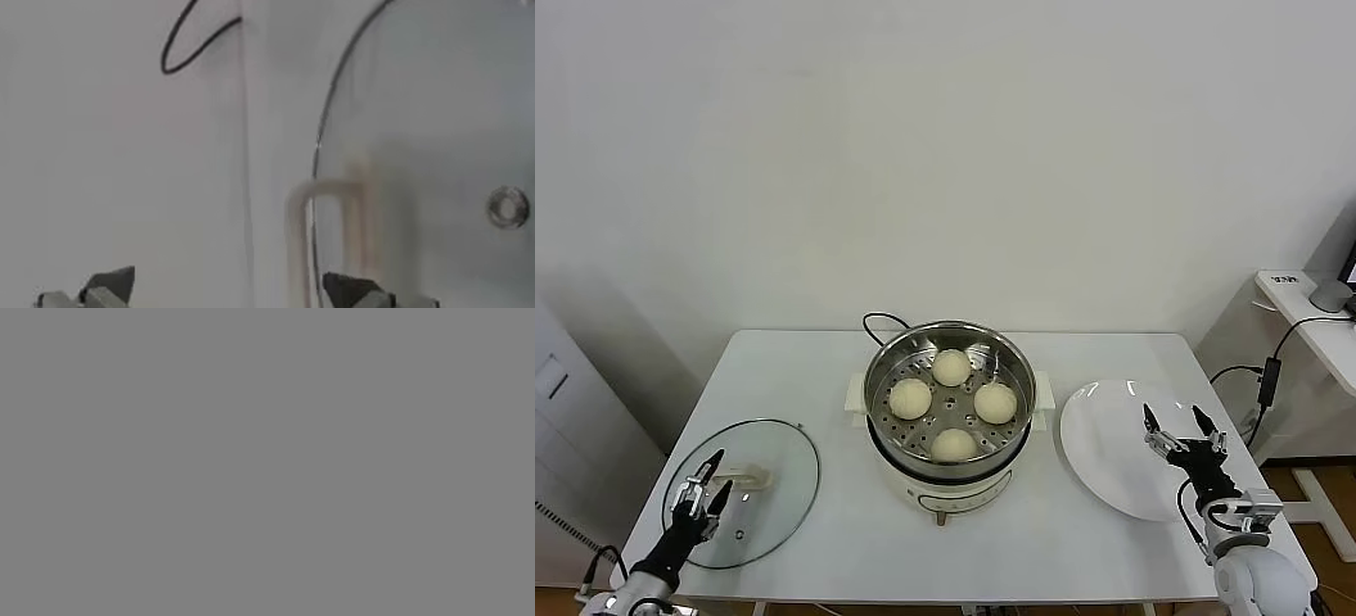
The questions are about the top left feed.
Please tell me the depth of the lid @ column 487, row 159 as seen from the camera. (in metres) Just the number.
0.216

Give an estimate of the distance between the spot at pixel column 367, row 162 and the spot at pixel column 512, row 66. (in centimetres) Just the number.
11.8

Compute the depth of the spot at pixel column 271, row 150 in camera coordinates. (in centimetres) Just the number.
54.9

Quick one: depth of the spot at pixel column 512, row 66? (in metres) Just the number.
0.206

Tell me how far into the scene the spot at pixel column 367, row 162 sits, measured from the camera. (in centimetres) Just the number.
31.0

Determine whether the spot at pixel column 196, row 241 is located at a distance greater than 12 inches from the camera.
yes

